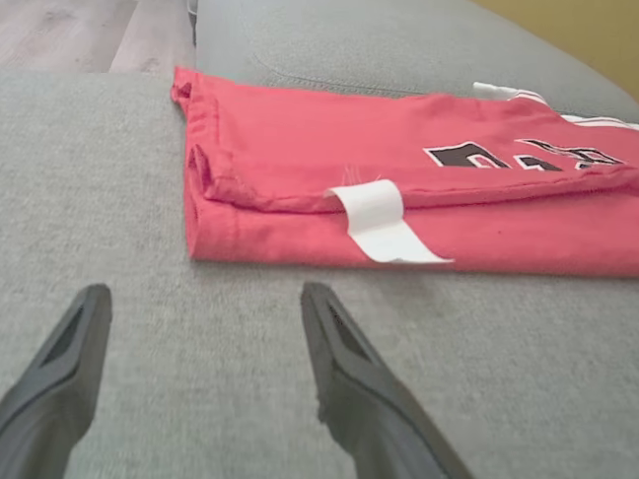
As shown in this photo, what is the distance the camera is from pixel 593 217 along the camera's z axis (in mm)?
258

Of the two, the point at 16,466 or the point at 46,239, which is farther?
the point at 46,239

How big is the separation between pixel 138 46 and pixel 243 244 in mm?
1617

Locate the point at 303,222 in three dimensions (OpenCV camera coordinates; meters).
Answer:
(-0.007, -0.007, 0.200)

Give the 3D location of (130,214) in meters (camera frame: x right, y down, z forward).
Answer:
(-0.078, -0.011, 0.193)

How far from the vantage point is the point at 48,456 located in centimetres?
6.5

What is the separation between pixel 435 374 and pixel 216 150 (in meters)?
0.137

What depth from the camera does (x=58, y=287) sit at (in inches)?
6.02

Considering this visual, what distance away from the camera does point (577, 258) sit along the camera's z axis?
228mm

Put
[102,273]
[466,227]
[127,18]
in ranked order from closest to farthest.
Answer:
[102,273], [466,227], [127,18]

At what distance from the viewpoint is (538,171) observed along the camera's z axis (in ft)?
0.907

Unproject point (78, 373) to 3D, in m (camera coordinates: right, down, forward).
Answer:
(-0.040, 0.023, 0.074)

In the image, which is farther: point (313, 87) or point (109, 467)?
point (313, 87)

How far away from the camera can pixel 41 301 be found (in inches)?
5.76

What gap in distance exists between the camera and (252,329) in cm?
16.2

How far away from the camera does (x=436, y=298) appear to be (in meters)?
0.198

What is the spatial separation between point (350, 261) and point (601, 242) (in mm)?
114

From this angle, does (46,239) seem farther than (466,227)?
No

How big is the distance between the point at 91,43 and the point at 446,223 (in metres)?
1.603

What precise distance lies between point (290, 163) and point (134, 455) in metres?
0.165

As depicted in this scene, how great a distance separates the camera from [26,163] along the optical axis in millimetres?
206

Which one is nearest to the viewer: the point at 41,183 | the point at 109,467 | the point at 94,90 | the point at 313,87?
the point at 109,467

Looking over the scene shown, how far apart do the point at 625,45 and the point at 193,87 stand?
79.9cm
